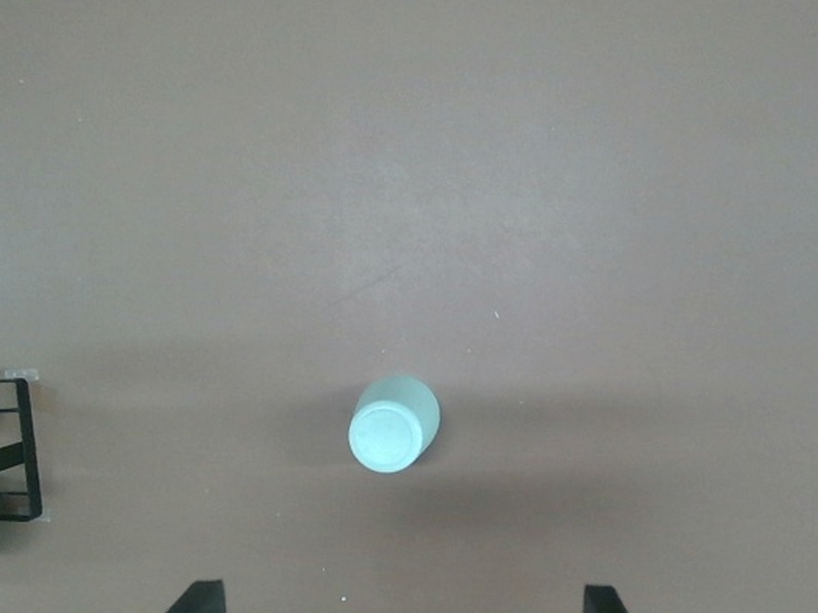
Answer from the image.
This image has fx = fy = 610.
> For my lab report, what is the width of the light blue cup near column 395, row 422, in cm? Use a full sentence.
A gripper closing on the light blue cup near column 395, row 422 needs an opening of about 6.3 cm.
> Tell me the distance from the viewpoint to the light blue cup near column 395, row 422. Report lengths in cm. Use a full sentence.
The light blue cup near column 395, row 422 is at a depth of 45.7 cm.
